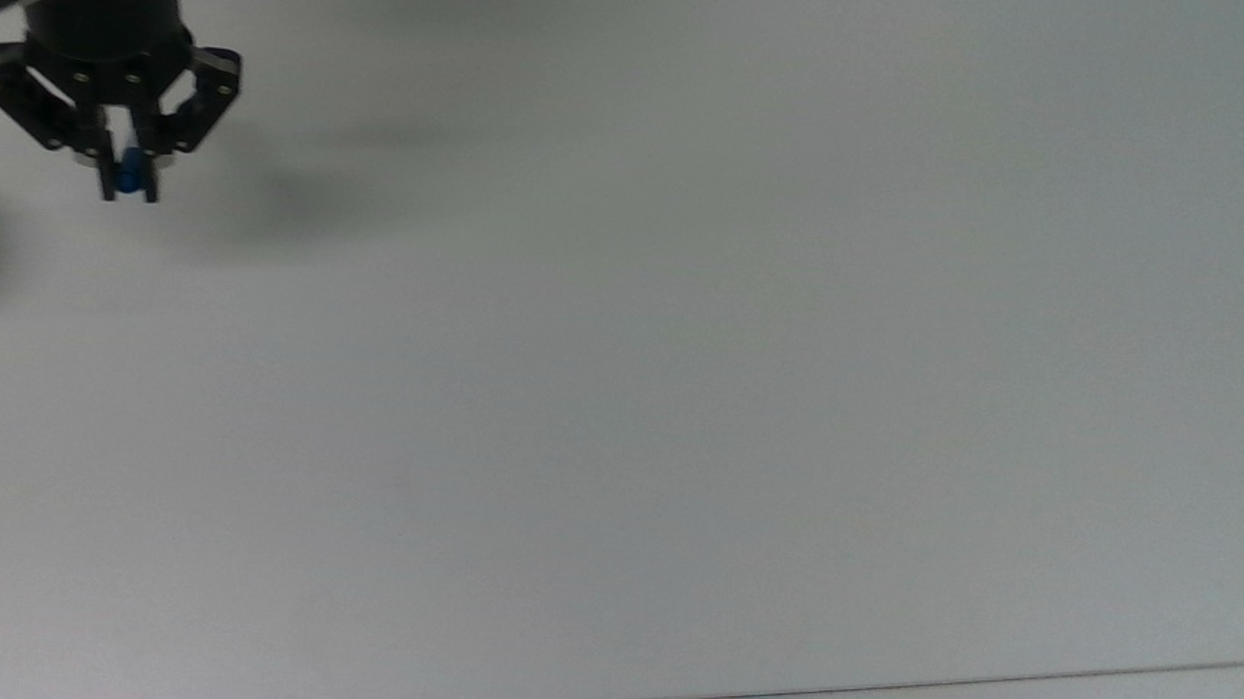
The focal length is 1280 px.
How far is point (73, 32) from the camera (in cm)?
59.3
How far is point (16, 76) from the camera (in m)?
0.654
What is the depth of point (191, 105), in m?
0.692
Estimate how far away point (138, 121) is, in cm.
66.5
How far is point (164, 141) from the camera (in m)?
0.691
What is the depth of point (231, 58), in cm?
66.8
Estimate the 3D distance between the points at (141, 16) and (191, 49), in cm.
5.8
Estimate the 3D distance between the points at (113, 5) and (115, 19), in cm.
0.8
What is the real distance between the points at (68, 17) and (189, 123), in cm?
10.5
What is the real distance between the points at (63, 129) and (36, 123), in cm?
1.6
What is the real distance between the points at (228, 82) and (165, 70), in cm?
3.2
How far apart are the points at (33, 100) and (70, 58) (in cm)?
7.3
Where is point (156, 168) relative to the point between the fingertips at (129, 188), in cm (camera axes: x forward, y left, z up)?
-2.0, -2.0, 1.1
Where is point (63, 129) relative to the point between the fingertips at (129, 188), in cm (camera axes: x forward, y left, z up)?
-4.6, 2.3, 3.2
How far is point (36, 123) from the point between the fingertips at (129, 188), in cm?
7.5
